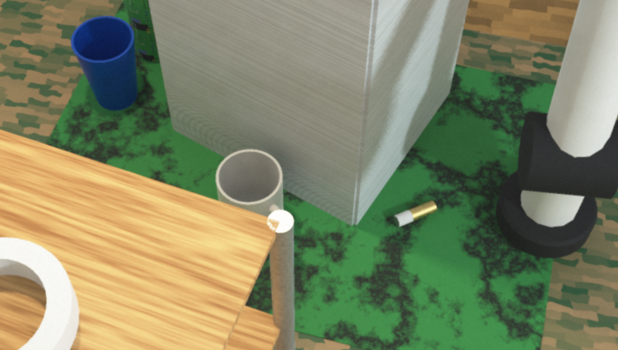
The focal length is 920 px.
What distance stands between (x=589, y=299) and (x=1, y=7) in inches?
33.75

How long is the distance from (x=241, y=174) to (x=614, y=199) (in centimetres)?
44.5

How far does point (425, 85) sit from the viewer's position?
3.445ft

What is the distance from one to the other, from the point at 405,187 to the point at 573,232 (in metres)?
0.201

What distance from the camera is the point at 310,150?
3.271ft

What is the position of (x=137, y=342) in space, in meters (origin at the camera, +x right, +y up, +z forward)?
(-0.116, -0.113, 0.621)

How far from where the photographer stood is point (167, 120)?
3.787 ft

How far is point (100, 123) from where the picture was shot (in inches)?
45.31

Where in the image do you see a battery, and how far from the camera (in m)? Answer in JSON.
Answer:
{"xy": [415, 213], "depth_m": 1.065}

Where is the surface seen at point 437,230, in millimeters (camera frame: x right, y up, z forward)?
(150, -65, 1068)

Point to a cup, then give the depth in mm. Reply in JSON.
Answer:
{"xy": [111, 74], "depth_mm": 1092}

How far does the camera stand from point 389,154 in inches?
41.41

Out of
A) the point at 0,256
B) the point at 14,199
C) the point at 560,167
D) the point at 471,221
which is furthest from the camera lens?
the point at 471,221

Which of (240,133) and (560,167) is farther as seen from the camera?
(240,133)

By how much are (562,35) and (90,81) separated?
1641 millimetres

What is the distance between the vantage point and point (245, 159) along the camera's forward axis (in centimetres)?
103.1

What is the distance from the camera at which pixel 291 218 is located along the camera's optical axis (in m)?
0.677

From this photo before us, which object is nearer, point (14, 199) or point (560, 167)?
point (14, 199)

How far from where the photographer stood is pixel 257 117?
3.315ft
